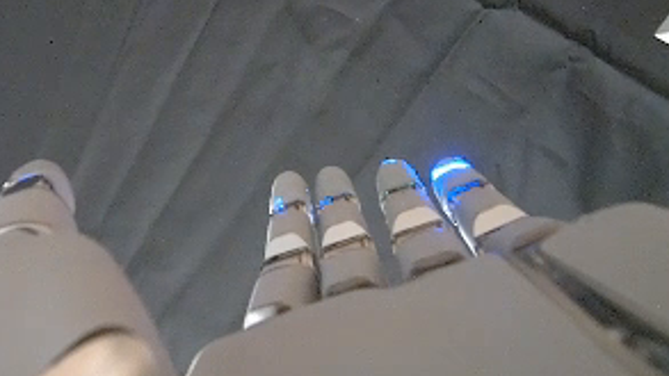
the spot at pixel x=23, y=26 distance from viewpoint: 0.74 m
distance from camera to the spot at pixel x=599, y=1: 0.61 m
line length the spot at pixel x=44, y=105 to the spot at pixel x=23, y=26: 0.13 m
